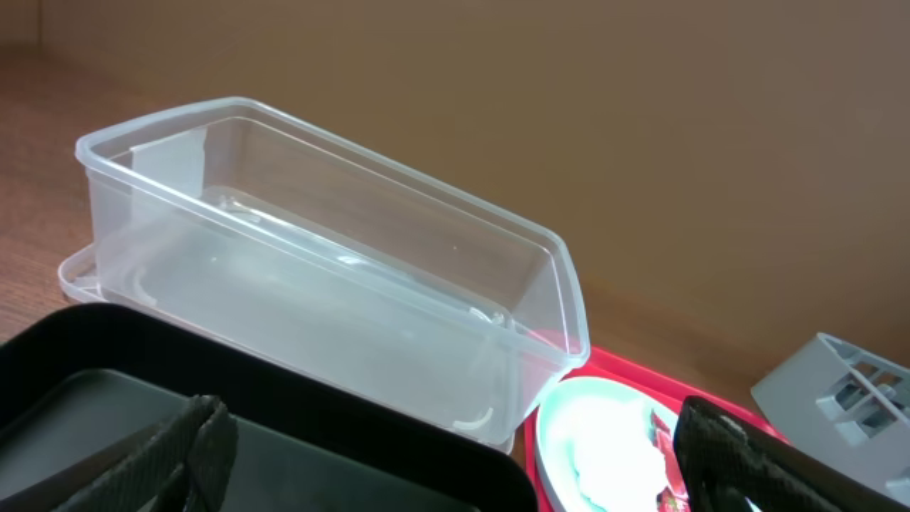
Q1. gripper has to go right for the black rectangular tray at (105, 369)?
A1. Nope

Q2. How far forward along the approach axis does the black rectangular tray sit relative to the gripper's fingertips? Answer in a sentence.
A2. The approach-axis offset between the TCP and the black rectangular tray is 13.0 centimeters.

